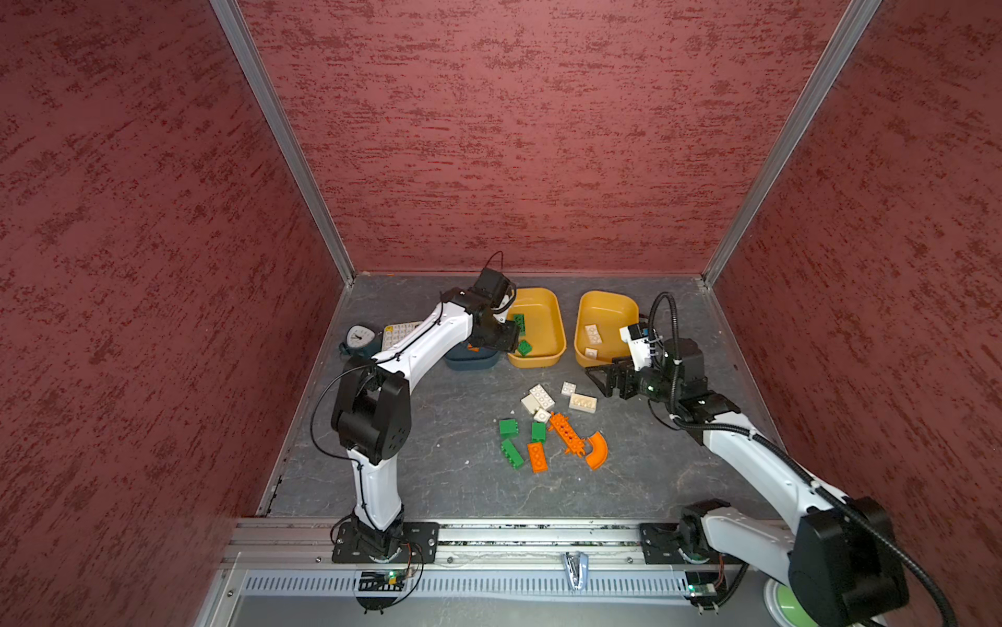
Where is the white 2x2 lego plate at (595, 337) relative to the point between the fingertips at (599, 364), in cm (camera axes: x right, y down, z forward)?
4.2, -4.4, 23.0
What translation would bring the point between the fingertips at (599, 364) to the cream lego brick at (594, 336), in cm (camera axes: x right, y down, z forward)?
4.0, -4.8, 23.4
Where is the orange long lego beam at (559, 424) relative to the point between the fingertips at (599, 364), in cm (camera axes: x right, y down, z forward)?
-8.1, 15.0, 6.1
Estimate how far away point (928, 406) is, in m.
0.617
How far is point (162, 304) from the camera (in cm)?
60.5
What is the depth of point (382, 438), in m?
0.495
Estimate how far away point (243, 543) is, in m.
0.767
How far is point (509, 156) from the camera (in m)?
0.958
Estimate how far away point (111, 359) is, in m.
0.528
